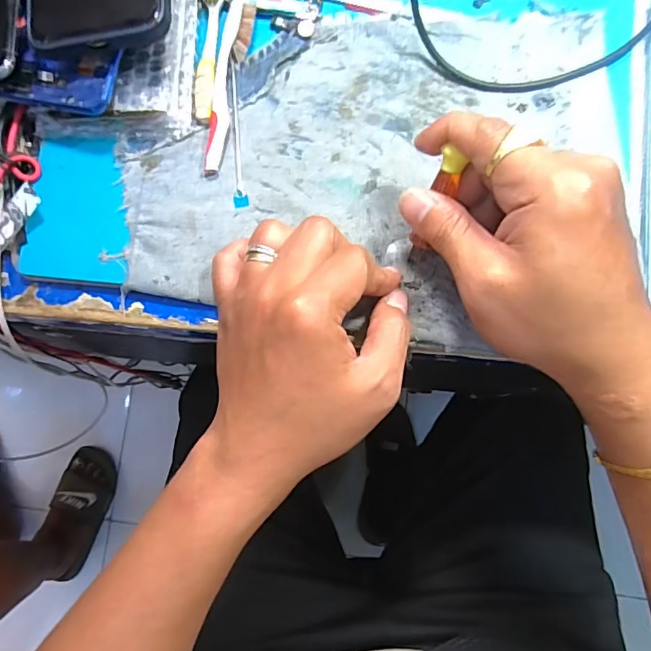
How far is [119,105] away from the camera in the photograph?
287 millimetres

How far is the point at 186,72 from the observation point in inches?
11.76

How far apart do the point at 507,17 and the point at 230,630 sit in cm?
51.3

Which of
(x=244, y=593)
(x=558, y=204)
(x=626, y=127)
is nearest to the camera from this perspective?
(x=558, y=204)

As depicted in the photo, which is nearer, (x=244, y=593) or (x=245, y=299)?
(x=245, y=299)

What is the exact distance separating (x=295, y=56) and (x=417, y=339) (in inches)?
7.47

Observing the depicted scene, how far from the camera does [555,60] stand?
304 mm

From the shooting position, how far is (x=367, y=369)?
23.9cm

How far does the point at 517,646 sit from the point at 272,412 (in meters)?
0.321

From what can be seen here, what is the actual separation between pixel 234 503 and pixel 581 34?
1.069 feet

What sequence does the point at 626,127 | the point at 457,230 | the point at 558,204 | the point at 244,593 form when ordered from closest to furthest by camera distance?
the point at 558,204, the point at 457,230, the point at 626,127, the point at 244,593

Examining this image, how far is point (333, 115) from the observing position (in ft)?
1.000

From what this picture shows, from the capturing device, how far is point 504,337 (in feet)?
0.763

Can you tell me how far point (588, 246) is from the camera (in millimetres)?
208

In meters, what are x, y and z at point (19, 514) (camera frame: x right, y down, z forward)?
(-0.686, 0.425, 1.031)

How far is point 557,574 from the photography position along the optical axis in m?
0.436

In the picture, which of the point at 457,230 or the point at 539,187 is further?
the point at 457,230

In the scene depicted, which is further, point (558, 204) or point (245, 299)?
point (245, 299)

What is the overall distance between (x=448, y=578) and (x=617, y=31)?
446 millimetres

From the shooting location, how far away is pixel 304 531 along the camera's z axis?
1.568ft

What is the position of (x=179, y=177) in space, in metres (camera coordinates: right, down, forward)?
(-0.090, -0.089, 0.297)

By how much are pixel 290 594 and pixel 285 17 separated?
463mm

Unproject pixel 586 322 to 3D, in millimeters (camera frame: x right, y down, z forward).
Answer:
(108, -1, 215)
